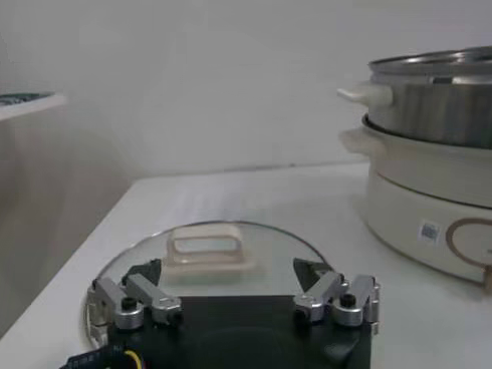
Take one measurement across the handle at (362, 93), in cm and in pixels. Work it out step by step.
Physical size ~ 6.5 cm
Edge pixels: (341, 88), (393, 100)
Size in pixels = sqrt((393 - 341)**2 + (100 - 88)**2) = 53 px
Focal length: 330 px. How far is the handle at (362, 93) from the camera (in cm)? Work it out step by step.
Distance from the camera = focal length * physical size / size in pixels = 330 * 6.5 / 53 = 40.5 cm
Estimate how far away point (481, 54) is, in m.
0.464
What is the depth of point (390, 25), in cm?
62.2
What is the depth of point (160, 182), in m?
0.731
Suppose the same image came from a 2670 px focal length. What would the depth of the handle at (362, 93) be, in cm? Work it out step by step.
Distance from the camera = focal length * physical size / size in pixels = 2670 * 6.5 / 53 = 327.5 cm
